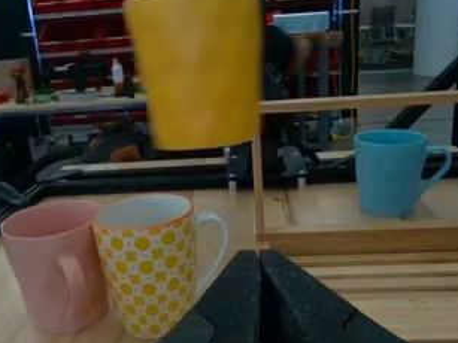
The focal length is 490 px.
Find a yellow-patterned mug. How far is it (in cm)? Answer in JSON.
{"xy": [149, 300], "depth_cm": 39.3}
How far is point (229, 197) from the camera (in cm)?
73.9
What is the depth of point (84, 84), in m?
3.499
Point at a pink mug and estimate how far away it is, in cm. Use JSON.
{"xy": [66, 279], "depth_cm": 39.0}
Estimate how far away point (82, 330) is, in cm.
43.3
